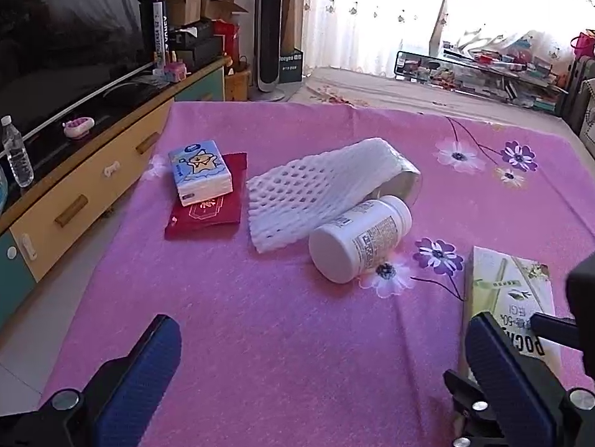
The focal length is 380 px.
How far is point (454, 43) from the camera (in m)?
2.56
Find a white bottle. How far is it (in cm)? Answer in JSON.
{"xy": [360, 237], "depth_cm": 27.8}
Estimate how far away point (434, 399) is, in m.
0.22
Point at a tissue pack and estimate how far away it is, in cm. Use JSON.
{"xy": [200, 171], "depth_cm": 35.1}
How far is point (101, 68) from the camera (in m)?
1.43
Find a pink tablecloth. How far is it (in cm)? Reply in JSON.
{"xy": [296, 399], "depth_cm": 21.9}
